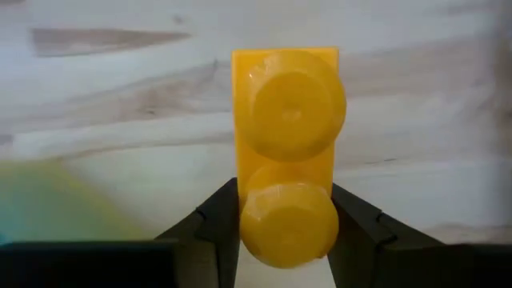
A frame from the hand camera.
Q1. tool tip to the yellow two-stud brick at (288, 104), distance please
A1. 5.1 cm.

